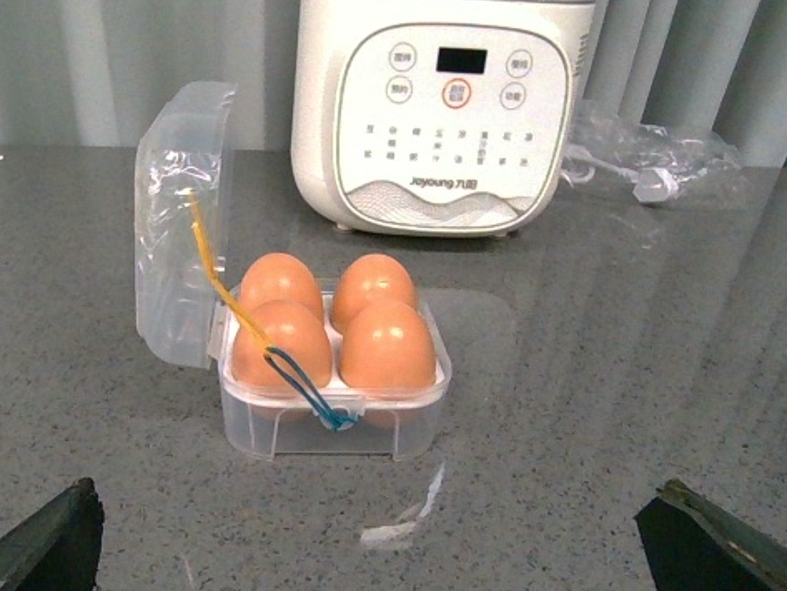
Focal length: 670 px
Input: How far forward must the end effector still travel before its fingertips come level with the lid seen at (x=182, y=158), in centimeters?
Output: 14.9 centimeters more.
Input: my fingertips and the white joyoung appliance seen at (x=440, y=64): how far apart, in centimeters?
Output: My estimate: 38.5 centimeters.
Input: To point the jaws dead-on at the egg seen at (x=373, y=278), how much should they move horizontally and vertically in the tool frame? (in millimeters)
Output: It's 21 millimeters right and 53 millimeters down in the gripper's frame.
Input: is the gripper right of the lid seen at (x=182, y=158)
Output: yep
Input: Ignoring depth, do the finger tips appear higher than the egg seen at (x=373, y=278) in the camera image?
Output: Nope.
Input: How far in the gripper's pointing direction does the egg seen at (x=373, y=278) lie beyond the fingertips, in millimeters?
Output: Roughly 216 millimeters ahead of the tips.
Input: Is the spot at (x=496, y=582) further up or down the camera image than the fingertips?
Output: In the camera image, the spot at (x=496, y=582) appears further down.
